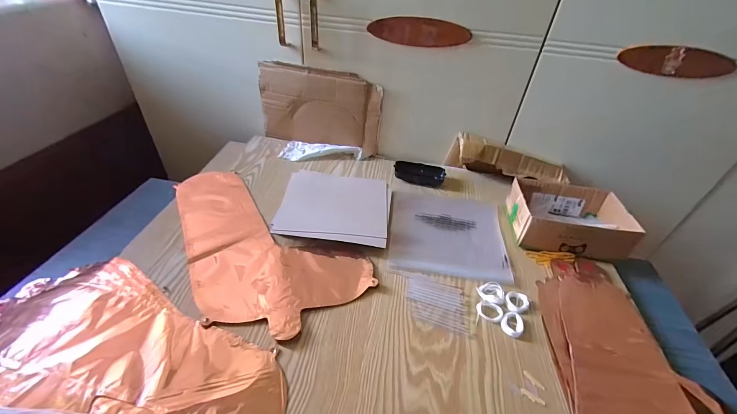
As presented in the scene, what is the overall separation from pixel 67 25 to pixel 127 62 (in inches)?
6.82

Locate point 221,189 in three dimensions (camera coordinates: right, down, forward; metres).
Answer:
(-0.293, -0.035, 0.642)

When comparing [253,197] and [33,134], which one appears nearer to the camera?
[253,197]

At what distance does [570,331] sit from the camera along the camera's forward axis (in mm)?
449

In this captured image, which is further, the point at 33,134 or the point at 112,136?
the point at 112,136

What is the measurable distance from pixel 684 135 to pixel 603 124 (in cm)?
17.0

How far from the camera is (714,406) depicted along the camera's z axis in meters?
0.395

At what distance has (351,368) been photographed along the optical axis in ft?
1.302

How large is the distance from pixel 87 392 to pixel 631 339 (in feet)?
2.227

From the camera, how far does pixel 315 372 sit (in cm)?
39.1

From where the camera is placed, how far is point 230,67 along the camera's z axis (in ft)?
3.374

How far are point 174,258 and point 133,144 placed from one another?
2.361 ft

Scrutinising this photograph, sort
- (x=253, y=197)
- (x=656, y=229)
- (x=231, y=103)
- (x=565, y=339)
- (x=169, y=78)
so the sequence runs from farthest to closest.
(x=231, y=103), (x=169, y=78), (x=656, y=229), (x=253, y=197), (x=565, y=339)

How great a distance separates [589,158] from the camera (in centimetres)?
74.2

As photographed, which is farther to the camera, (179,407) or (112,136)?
(112,136)

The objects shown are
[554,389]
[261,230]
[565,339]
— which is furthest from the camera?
[261,230]

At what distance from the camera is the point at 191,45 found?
0.928 metres

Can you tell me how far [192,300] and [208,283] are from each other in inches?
1.27

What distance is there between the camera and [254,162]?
727mm

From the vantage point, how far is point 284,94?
73.9cm

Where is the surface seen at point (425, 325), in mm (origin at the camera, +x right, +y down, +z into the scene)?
(79, 164, 447)

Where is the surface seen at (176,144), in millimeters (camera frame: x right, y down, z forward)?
(-598, -195, 1004)

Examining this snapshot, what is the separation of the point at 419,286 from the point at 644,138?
24.78 inches
